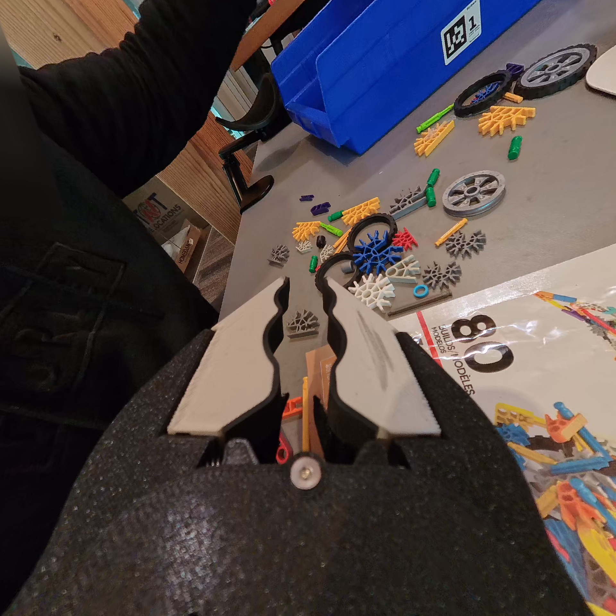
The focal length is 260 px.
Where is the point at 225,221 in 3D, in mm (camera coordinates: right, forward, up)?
(-257, 805, 268)

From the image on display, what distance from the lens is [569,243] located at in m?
0.139

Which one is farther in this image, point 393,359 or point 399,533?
point 393,359

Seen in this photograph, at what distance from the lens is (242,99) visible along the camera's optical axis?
4.441m

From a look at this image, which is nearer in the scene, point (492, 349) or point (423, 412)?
point (423, 412)

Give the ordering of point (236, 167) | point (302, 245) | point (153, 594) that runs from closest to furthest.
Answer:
point (153, 594) → point (302, 245) → point (236, 167)

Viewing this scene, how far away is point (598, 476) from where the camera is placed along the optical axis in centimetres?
9.2

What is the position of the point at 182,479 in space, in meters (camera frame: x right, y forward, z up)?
(-0.024, 0.050, -0.033)

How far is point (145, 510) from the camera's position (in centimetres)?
4.6

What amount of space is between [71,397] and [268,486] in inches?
8.86

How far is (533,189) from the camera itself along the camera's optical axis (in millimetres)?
166

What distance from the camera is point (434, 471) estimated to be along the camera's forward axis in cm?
5.5

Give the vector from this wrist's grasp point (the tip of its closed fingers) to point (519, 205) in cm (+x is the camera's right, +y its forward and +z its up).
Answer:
(13.5, 1.3, 5.1)

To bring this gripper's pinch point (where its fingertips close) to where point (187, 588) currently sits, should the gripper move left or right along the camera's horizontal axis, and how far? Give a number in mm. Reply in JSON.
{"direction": "left", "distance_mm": 18}

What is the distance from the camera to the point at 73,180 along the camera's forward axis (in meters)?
0.249

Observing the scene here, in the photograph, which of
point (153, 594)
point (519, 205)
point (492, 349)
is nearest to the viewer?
point (153, 594)

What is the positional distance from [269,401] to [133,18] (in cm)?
89.0

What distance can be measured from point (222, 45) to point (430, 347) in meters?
0.447

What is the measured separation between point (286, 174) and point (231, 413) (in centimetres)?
41.6

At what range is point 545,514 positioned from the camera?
9.3 centimetres

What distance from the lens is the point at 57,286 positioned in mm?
208

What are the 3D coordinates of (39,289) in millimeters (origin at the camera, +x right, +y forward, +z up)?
(-206, 198, 14)

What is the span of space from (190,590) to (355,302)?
94mm

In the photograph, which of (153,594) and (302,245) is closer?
(153,594)

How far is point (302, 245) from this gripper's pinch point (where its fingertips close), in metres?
0.134

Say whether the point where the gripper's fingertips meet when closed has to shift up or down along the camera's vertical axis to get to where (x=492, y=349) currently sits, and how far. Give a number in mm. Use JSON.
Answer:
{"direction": "down", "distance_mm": 36}
